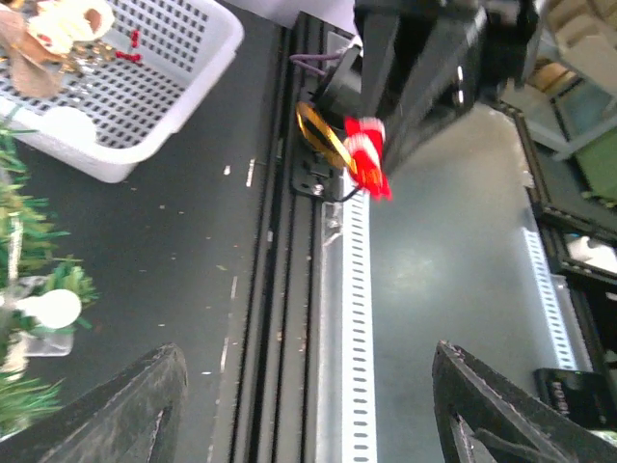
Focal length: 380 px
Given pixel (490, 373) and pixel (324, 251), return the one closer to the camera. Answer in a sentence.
That's pixel (490, 373).

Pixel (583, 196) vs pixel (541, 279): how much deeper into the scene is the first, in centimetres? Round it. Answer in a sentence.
It's 198 centimeters farther away.

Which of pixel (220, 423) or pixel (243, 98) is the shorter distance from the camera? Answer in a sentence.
The nearer one is pixel (220, 423).

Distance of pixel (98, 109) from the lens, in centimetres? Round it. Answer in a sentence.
That's 43 centimeters.

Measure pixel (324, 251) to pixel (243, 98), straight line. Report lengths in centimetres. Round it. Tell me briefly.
Just about 25 centimeters.

